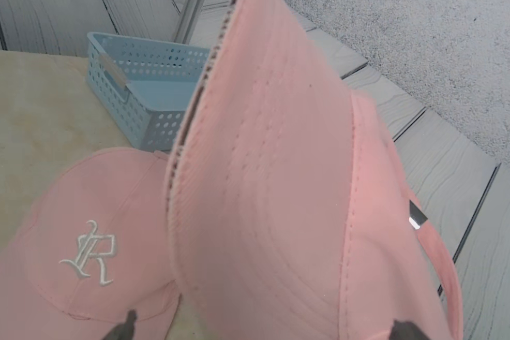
To center the gripper on the reversed white logo seen at column 88, row 240, go left or right? Left.
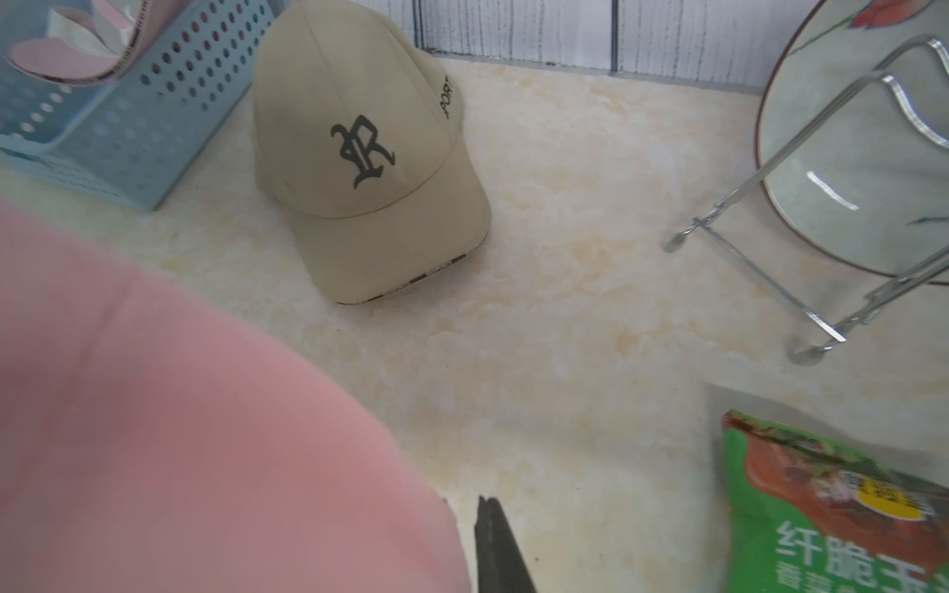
To center the gripper on the blue basket seen at column 113, row 141, go left or right? Left.
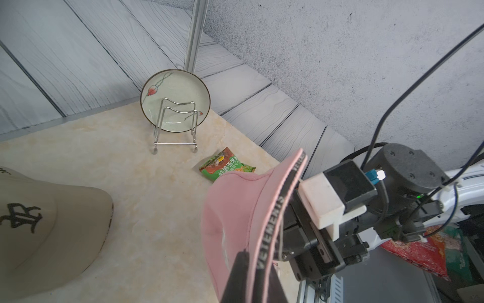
To center the gripper on the beige cap seen at column 54, row 218, go left or right? Left.
